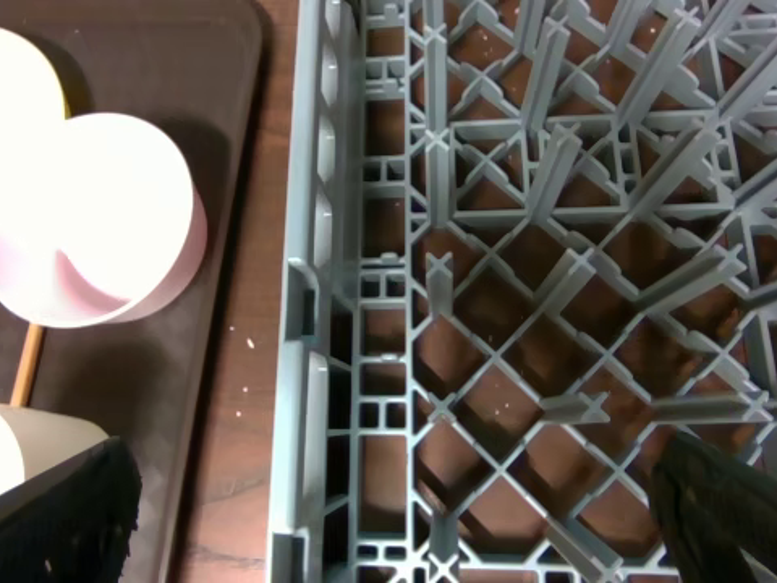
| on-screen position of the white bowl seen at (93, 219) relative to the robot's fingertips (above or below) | above |
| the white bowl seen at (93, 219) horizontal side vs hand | left |
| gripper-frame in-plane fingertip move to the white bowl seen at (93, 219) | left 17.8 cm / down 2.1 cm |
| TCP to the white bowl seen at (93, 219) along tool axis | 22.9 cm |
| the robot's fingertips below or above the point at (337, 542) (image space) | above |
